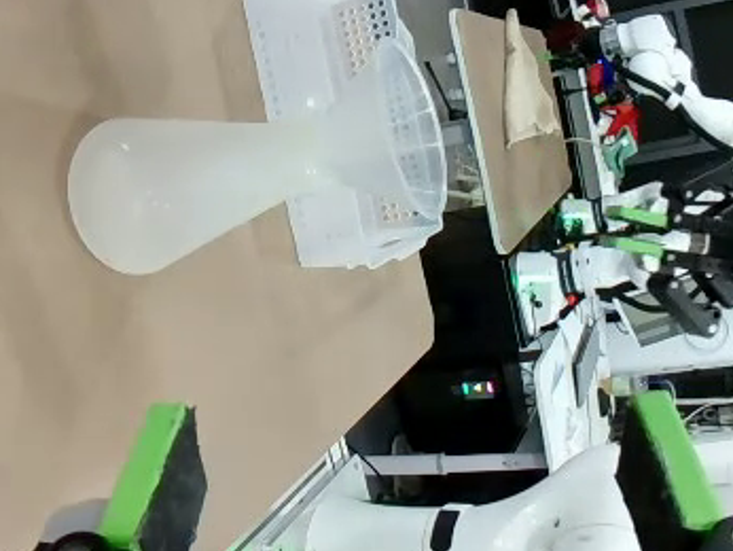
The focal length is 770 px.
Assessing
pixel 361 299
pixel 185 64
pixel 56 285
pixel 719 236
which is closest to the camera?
pixel 56 285

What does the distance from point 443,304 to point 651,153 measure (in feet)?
9.606

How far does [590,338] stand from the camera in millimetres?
2424

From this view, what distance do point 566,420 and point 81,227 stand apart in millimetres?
1808

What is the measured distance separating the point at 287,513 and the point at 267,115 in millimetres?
456

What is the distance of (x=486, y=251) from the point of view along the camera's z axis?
6.163ft

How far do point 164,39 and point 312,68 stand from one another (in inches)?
5.65

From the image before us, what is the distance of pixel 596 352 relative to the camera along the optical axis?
99.12 inches

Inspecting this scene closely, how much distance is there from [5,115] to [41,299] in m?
0.110

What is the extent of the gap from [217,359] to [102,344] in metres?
0.121

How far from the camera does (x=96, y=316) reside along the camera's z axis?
46.7 cm

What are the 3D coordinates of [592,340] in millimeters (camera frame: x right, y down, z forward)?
(731, 218, 2421)

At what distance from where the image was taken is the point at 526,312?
6.194ft

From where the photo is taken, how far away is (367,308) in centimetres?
81.9

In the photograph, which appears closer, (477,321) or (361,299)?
(361,299)

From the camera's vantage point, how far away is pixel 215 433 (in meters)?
0.560

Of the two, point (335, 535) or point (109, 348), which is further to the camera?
point (335, 535)

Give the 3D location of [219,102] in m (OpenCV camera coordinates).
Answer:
(-0.124, -0.142, 0.619)

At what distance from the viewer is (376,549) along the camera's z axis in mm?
839

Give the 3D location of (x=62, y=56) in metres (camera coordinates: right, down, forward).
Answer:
(-0.200, -0.139, 0.459)

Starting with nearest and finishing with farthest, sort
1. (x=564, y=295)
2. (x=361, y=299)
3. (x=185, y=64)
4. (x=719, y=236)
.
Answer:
(x=719, y=236) → (x=185, y=64) → (x=361, y=299) → (x=564, y=295)

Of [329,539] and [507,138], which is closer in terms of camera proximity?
[329,539]

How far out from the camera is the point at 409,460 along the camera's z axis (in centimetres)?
208.0
